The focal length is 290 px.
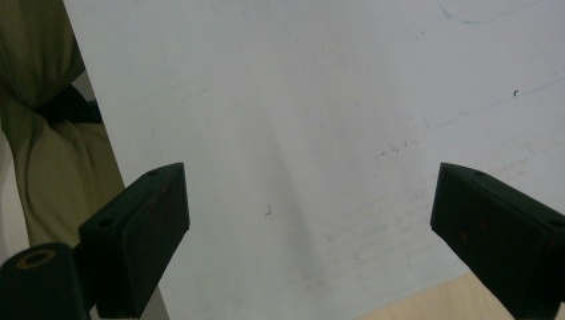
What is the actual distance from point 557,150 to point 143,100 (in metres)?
0.357

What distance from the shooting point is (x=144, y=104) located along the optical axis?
236 mm

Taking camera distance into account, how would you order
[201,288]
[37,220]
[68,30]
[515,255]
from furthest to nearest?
[68,30] → [37,220] → [201,288] → [515,255]

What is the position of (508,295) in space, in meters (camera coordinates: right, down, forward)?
(0.055, 0.033, 0.070)

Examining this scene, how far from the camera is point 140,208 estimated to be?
6.9 centimetres

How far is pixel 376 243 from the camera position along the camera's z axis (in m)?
0.238

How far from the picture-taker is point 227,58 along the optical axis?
24.1 cm

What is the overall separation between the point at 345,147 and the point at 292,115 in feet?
0.170

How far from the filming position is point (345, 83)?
0.245 m

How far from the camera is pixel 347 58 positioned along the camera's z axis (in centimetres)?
24.6

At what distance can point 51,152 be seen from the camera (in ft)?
1.123

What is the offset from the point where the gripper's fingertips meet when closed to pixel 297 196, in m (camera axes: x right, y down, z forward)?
(0.004, 0.024, 0.125)

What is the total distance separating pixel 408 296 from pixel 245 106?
0.677 ft

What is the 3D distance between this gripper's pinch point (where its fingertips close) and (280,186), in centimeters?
12.6

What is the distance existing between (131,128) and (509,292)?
9.77 inches

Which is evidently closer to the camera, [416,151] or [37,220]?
[416,151]

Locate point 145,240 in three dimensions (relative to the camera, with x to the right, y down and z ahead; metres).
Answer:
(-0.033, 0.020, 0.070)

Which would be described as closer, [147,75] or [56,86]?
[147,75]

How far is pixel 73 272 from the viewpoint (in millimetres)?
55

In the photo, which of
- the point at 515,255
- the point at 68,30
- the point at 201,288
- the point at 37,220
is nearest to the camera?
the point at 515,255

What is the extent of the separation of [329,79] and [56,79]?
40.8 cm

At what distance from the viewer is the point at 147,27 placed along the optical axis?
0.785 feet

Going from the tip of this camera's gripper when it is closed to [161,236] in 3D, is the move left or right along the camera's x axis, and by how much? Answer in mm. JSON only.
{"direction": "left", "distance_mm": 41}

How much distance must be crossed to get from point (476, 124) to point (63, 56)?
0.517m

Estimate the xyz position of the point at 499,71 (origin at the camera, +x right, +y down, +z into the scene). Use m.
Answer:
(0.191, -0.078, 0.253)

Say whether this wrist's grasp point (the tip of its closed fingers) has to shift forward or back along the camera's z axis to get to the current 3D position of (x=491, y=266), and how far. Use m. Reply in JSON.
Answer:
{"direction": "back", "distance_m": 0.038}
